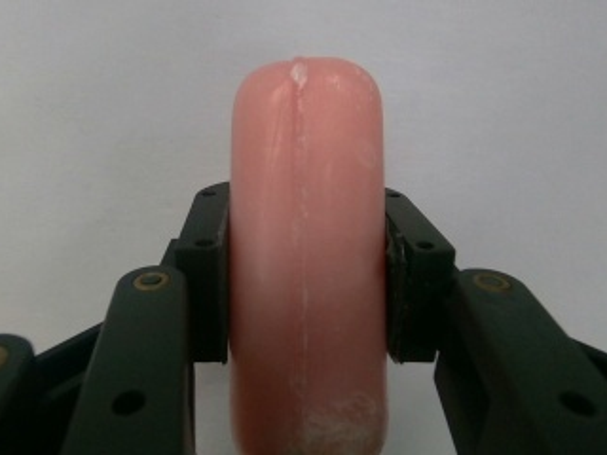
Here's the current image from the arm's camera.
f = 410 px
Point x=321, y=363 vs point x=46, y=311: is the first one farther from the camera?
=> no
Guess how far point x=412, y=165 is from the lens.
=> That's 142 mm.
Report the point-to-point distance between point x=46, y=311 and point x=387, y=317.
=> roughly 109 mm
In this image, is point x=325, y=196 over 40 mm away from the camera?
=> yes
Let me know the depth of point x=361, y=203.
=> Depth: 74 mm.
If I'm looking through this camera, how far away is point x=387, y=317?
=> Approximately 81 mm.
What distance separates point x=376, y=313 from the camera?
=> Roughly 75 mm.
